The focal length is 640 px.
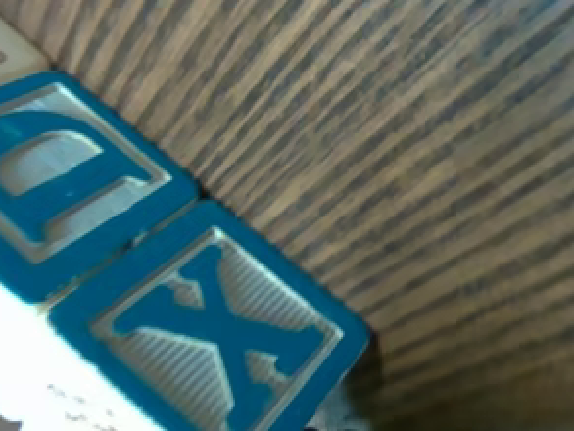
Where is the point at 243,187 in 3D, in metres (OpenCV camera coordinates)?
(-0.006, -0.004, 0.085)

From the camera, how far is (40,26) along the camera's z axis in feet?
0.306

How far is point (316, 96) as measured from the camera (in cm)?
7.2

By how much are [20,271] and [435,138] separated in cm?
4.7

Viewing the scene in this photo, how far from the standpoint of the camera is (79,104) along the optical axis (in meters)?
0.091

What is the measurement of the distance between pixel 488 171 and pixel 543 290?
0.048 ft

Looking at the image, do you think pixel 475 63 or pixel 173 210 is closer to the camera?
pixel 475 63

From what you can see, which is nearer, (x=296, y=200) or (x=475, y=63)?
(x=475, y=63)

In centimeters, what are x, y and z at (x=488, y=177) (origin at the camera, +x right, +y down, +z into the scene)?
(2.1, -0.4, 6.4)

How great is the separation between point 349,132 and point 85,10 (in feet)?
0.134

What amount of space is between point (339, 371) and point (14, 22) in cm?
6.9

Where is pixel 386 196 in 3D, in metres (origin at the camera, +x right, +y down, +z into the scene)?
(0.012, -0.002, 0.073)

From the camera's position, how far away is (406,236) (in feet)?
0.243

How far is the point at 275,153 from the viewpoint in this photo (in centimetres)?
7.9

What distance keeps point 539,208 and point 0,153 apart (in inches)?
2.50

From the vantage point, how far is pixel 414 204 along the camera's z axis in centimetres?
7.1

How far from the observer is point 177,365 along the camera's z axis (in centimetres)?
7.2

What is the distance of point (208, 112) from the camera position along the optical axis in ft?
0.271

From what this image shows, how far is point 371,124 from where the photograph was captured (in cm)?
6.9

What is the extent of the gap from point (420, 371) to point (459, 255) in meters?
0.020
